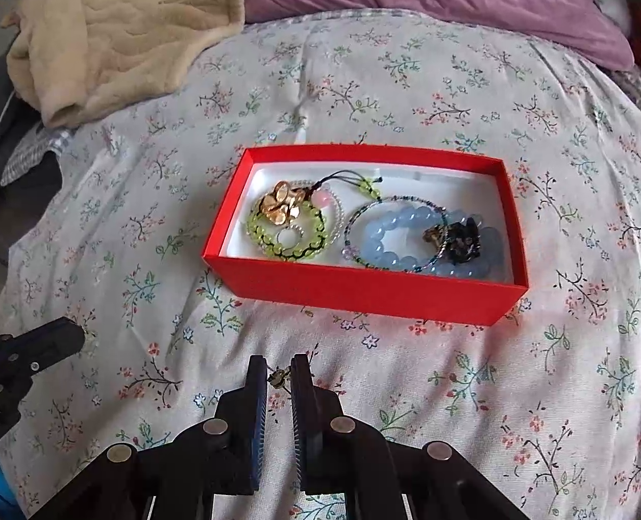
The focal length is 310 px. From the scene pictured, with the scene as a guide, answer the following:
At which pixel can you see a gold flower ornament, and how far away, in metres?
(282, 206), 0.197 metres

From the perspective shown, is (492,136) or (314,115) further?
(314,115)

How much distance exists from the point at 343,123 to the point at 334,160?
0.11 metres

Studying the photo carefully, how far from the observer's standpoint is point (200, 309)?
207mm

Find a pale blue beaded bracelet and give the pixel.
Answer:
(391, 236)

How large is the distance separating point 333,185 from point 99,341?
226 mm

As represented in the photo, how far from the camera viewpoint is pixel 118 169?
0.38 m

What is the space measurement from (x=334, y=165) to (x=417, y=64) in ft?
0.68

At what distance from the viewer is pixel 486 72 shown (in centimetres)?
27.7

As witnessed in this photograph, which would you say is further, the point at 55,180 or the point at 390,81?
the point at 55,180

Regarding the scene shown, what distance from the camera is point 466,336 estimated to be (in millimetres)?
178

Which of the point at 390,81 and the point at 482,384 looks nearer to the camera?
the point at 482,384

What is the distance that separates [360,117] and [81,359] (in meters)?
0.35

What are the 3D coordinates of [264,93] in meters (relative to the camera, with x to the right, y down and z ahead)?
(-0.061, -0.201, 0.334)

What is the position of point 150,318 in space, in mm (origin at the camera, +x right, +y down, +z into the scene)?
(-130, 44, 213)

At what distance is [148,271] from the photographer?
9.33 inches

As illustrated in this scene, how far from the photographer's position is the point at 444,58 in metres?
0.29

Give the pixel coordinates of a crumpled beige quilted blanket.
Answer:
(126, 23)

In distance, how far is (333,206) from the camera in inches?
7.81

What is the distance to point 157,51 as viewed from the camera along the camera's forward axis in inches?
17.79

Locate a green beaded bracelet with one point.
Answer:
(268, 242)
